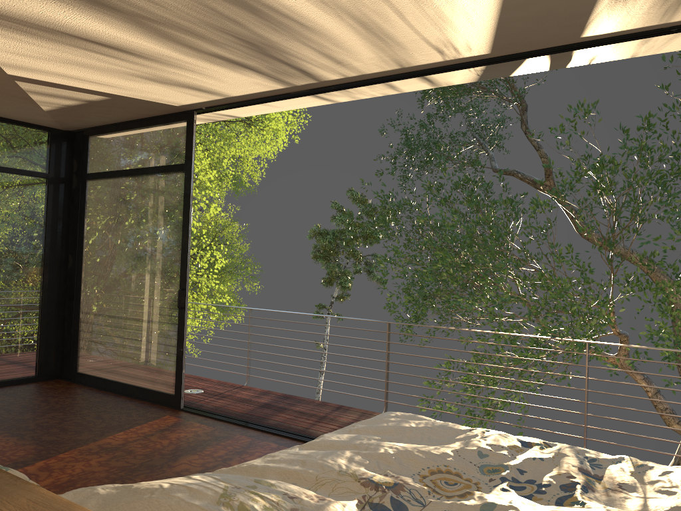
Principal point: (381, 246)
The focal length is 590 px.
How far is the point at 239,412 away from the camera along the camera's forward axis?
482 cm

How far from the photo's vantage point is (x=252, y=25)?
100 inches

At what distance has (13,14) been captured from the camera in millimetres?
2254

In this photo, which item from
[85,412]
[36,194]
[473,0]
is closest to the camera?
[473,0]

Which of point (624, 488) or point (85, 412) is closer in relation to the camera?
point (624, 488)

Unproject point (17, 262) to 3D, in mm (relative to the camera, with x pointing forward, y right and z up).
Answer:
(5542, -3432, -149)

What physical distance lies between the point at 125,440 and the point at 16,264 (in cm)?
257

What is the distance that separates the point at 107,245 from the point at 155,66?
9.26 feet

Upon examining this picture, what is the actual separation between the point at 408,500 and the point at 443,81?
10.5 feet

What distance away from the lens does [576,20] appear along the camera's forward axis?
8.94 ft

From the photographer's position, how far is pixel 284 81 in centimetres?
387

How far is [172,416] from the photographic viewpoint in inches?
182

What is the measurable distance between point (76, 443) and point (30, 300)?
2352mm

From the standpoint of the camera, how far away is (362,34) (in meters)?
2.79

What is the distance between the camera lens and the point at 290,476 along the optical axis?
177 centimetres

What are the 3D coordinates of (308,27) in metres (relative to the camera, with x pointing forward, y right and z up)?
(2.62, -0.32, 0.98)

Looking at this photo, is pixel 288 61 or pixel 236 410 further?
pixel 236 410

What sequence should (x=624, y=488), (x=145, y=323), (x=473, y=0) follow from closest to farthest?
(x=624, y=488), (x=473, y=0), (x=145, y=323)

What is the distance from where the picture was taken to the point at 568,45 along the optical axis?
10.5 feet

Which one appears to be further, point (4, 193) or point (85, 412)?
point (4, 193)

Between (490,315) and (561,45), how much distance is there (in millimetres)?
6227

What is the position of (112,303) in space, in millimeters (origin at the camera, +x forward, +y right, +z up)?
(5440, -2495, -528)

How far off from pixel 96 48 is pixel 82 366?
3856 millimetres
